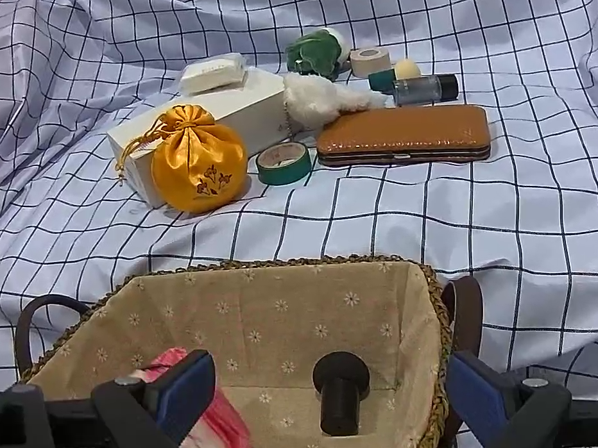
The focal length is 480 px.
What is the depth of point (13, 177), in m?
0.479
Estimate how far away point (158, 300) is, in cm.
34.7
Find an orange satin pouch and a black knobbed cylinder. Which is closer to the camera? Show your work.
Orange satin pouch: pixel (196, 165), depth ≈ 36.3 cm
Black knobbed cylinder: pixel (341, 395), depth ≈ 29.6 cm
Compare the depths: 29.6 < 36.3
Answer: black knobbed cylinder
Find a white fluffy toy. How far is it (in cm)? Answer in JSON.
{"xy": [315, 99], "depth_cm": 41.6}
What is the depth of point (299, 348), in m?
0.333
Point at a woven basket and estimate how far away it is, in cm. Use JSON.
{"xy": [290, 270], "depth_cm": 32.5}
